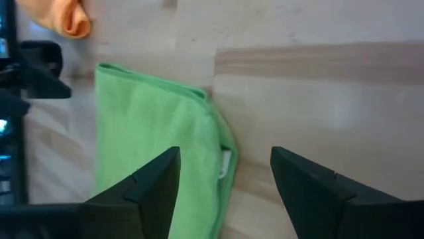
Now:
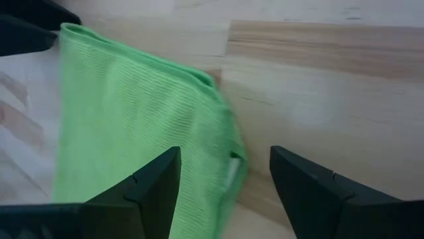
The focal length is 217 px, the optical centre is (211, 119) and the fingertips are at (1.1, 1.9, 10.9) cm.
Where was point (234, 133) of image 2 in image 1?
[225, 131]
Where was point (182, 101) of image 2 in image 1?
[186, 111]
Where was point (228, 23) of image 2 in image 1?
[215, 51]
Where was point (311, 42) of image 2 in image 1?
[272, 60]
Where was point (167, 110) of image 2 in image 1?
[175, 119]
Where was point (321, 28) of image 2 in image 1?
[277, 49]
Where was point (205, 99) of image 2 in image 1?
[200, 108]
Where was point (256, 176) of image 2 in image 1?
[245, 163]
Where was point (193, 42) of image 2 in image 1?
[192, 67]
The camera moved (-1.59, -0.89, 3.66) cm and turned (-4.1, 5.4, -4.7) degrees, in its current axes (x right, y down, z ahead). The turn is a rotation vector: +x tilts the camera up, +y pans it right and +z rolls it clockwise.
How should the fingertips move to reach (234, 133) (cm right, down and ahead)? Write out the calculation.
In image 1: (225, 131)
Lens distortion: small
Without the rotation = (225, 131) rotated by (4.1, -5.4, 4.7) degrees = (204, 116)
Parallax in x = 204 - 234 = -30 px
Pixels from centre = 204 - 211 = -7 px
Depth = (focal length × move right - pixels from centre × move ahead) / parallax = (217 × (-1.59) - (-7) × 3.66) / (-30) = (-345.03 - (-25.62)) / (-30) = -319.41 / (-30) = 10.6 cm
Right of the camera = (x - centre x) × depth / focal length = (234 - 211) × 10.6 / 217 = 1.1 cm
Down from the camera = (y - centre y) × depth / focal length = (133 - 119) × 10.6 / 217 = 0.7 cm
Offset = (right, down, depth) - fingertips = (1.1, 0.7, 10.6) - (1.1, 1.9, 10.9) = (0.0, -1.2, -0.3) cm
If I closed now, would that point be between the fingertips? maybe
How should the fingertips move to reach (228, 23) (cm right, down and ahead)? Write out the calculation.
In image 1: (215, 51)
Lens distortion: small
Without the rotation = (215, 51) rotated by (4.1, -5.4, 4.7) degrees = (201, 33)
Parallax in x = 201 - 228 = -27 px
Pixels from centre = 201 - 211 = -10 px
Depth = (focal length × move right - pixels from centre × move ahead) / parallax = (217 × (-1.59) - (-10) × 3.66) / (-27) = (-345.03 - (-36.6)) / (-27) = -308.43 / (-27) = 11.4 cm
Right of the camera = (x - centre x) × depth / focal length = (228 - 211) × 11.4 / 217 = 0.9 cm
Down from the camera = (y - centre y) × depth / focal length = (23 - 119) × 11.4 / 217 = -5.0 cm
Offset = (right, down, depth) - fingertips = (0.9, -5.0, 11.4) - (1.1, 1.9, 10.9) = (-0.2, -6.9, 0.5) cm
If I closed now, would that point be between the fingertips? no
